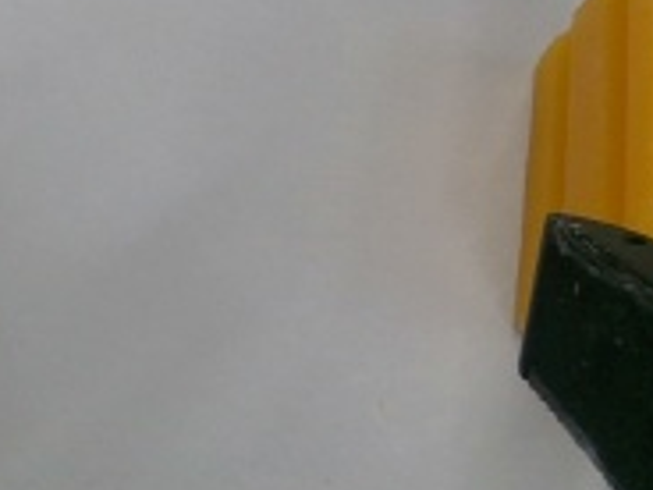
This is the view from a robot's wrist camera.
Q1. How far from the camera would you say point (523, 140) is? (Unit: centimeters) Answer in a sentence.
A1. The estimated depth of point (523, 140) from the camera is 27.3cm.

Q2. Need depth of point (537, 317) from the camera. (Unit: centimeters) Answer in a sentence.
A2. Relative to the camera, point (537, 317) sits at a depth of 10.8cm.

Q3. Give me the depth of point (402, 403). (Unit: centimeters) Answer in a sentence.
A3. The range from the camera to point (402, 403) is 22.1cm.

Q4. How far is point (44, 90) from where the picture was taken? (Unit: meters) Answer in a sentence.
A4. In this image, the depth of point (44, 90) is roughly 0.239m.

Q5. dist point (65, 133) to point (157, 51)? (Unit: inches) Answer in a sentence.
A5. The 3D distance between point (65, 133) and point (157, 51) comes to 1.7in.

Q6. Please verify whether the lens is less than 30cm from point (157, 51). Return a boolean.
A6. true

